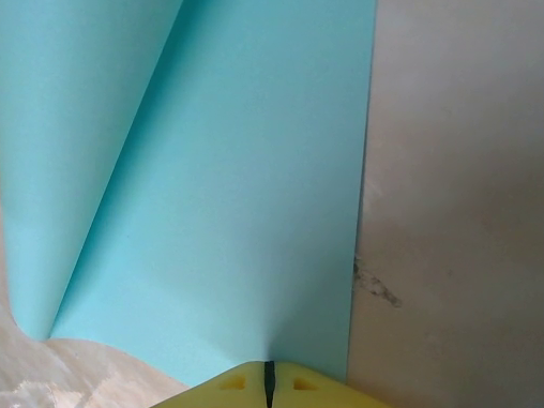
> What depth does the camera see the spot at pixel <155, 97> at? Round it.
8 cm.
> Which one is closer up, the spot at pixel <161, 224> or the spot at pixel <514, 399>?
The spot at pixel <514, 399>.
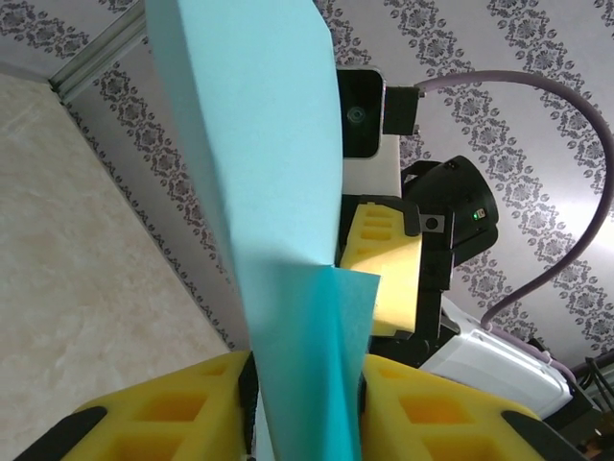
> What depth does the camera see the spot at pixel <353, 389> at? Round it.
8 cm.
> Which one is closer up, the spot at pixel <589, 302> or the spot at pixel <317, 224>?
The spot at pixel <317, 224>.
